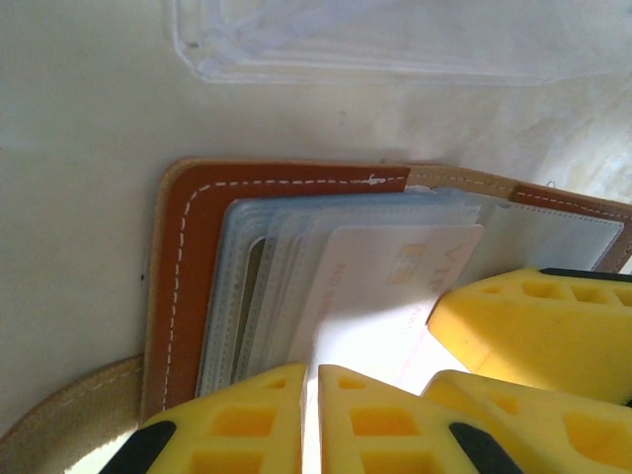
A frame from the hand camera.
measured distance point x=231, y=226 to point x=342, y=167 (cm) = 2.6
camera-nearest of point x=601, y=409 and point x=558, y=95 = point x=601, y=409
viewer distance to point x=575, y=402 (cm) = 7.2
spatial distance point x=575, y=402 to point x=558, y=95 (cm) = 9.8
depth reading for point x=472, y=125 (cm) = 10.4
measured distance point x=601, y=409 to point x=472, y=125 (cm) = 7.1
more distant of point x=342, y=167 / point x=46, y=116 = point x=342, y=167
